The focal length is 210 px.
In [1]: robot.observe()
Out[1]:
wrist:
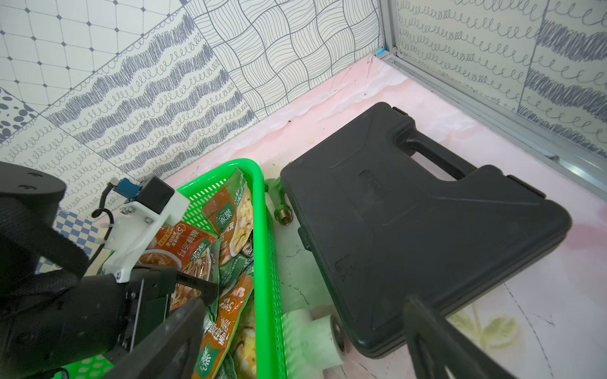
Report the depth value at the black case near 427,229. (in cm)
18.4

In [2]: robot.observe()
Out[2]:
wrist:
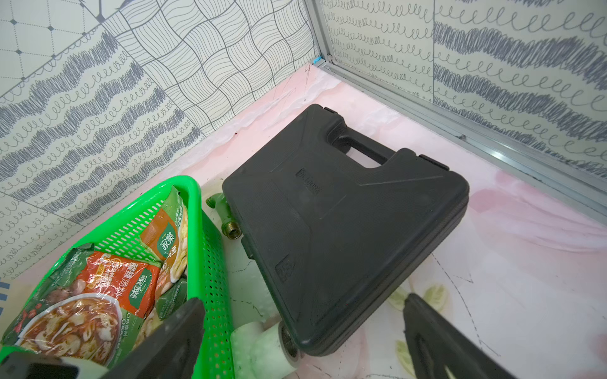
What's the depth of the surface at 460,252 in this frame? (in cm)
19.9

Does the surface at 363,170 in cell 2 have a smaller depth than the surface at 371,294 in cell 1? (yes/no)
No.

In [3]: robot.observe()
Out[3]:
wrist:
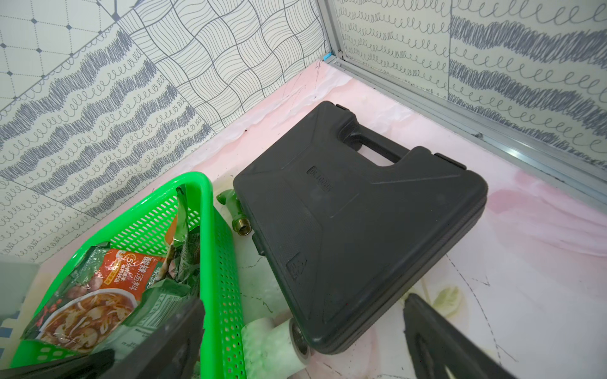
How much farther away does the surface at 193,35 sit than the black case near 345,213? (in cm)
25.9

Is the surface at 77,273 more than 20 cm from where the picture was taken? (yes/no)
Yes.

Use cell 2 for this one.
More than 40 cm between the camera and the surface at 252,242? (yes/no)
No.

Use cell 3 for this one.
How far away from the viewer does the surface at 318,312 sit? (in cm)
16.3

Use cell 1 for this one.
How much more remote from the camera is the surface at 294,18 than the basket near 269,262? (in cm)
28.1

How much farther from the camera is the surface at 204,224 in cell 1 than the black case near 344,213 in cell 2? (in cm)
17.5

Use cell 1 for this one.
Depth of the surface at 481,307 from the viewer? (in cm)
18.9

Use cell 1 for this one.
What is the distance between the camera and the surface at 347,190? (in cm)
24.3

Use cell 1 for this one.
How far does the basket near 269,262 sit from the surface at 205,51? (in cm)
48.8

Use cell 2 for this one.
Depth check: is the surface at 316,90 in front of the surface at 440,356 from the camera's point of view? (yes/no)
No.

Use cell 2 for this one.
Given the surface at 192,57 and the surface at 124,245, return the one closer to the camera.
surface at 124,245

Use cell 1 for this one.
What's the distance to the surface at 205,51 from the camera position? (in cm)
48.1

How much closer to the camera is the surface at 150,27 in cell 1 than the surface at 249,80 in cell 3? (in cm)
11.9

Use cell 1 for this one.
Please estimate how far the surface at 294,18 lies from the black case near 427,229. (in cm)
50.4

